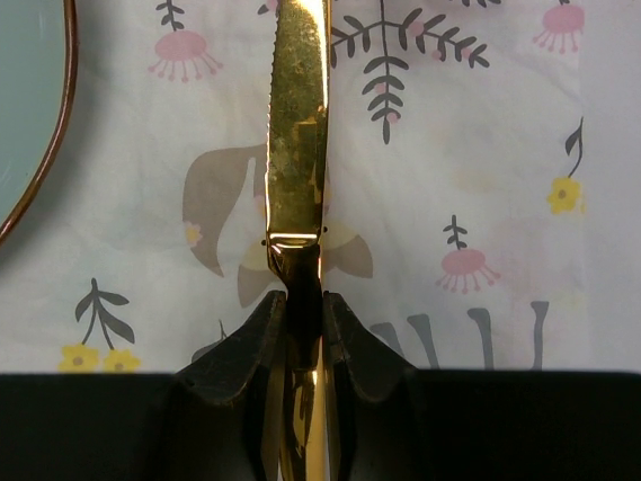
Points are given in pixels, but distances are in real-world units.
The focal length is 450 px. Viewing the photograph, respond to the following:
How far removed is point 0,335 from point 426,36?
18.5 cm

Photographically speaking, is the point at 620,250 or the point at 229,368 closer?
the point at 229,368

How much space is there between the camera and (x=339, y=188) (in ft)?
0.528

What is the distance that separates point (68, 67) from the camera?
130mm

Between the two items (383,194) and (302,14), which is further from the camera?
(383,194)

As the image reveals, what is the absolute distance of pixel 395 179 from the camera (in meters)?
0.164

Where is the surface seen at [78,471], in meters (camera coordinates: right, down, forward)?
(-0.016, 0.015, 0.029)

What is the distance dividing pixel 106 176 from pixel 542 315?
0.170m

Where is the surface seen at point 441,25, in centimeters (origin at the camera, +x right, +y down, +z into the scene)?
(4.4, -7.8, 16.2)

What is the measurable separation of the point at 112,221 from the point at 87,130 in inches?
1.27

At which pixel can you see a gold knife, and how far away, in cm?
[297,114], 13.7 cm

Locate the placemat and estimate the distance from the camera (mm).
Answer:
(454, 172), 166 mm

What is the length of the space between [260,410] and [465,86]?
142 mm

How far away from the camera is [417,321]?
169mm

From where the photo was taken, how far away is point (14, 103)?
14.1cm

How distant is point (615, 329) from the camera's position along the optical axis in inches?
7.08

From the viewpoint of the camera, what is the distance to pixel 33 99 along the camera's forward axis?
142mm

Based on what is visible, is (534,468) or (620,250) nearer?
(534,468)

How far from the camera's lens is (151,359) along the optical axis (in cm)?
15.7
